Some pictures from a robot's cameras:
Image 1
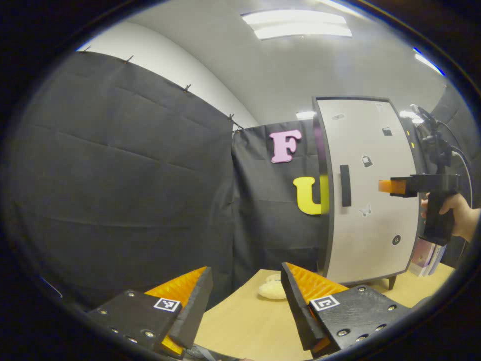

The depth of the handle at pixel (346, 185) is 42 cm.
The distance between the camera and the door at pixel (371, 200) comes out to 38 cm.
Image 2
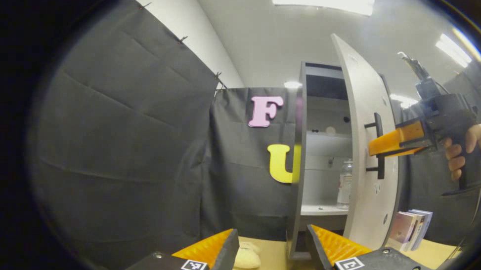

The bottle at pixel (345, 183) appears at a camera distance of 43 cm.
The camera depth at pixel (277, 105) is 135 cm.
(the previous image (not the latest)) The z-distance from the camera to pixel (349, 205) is 40 cm.
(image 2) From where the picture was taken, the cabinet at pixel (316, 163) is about 72 cm away.
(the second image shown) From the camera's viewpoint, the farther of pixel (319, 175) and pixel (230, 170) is pixel (230, 170).
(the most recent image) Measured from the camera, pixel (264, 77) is 317 cm away.
